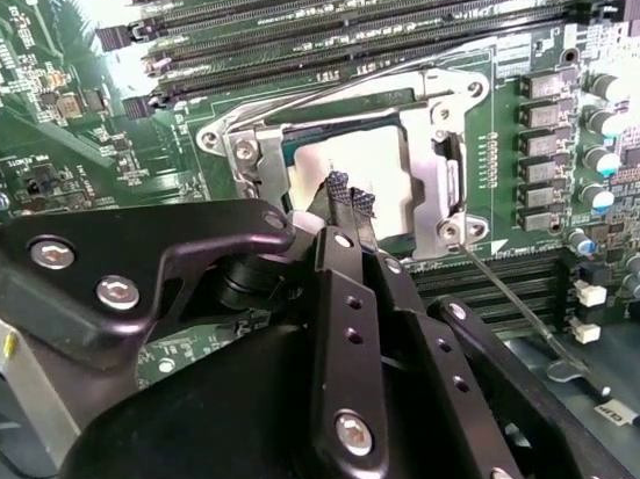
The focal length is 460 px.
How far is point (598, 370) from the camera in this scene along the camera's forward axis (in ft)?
0.646

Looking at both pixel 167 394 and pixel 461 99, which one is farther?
pixel 461 99

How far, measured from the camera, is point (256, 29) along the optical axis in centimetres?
14.4

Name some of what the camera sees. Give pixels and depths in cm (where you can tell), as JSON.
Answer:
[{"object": "cpu cover", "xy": [445, 186], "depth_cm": 16.1}, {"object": "thin wire lever", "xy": [515, 303]}]

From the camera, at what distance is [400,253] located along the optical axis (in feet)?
0.613

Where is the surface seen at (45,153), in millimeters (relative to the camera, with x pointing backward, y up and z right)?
(-165, 32, -101)

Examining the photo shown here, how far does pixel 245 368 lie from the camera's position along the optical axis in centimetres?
7.4

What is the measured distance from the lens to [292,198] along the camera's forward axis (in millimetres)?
170

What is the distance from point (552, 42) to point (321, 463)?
0.153 m

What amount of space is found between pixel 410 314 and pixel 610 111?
12.0 cm

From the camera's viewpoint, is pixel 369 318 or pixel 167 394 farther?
pixel 369 318

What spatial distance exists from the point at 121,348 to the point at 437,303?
80mm

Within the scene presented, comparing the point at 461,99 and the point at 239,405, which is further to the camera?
the point at 461,99

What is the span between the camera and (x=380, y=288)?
0.115m

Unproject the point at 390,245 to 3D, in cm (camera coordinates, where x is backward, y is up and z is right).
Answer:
(-18.5, -0.2, 2.8)

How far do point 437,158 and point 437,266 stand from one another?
56 millimetres

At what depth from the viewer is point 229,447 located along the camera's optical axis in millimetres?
60

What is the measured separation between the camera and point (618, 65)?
15.7 centimetres
